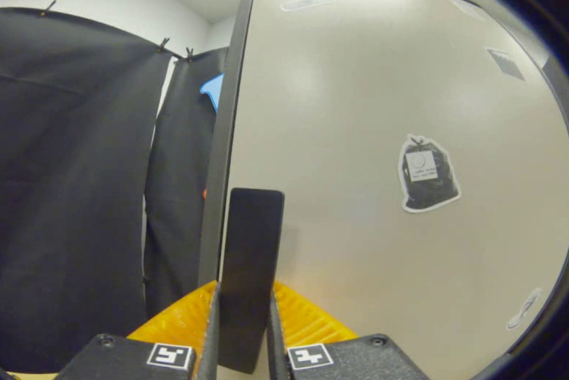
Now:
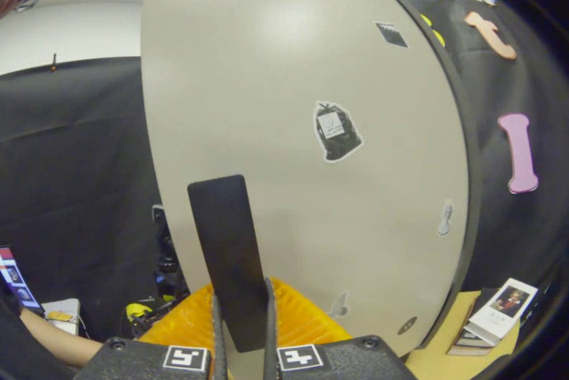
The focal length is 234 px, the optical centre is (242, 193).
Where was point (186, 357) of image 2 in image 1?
on the gripper
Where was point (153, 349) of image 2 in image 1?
on the gripper
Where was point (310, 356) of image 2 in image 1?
on the gripper
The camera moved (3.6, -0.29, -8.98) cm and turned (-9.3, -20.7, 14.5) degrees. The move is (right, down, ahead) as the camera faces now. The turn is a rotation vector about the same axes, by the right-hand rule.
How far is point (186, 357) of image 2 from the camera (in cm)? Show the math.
Match in image 1: it moves with the camera, so can't triangulate
Depth by eye ~ 5.9 cm
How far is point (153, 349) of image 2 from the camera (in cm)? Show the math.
Match in image 1: it moves with the camera, so can't triangulate
Depth by eye ~ 6.3 cm
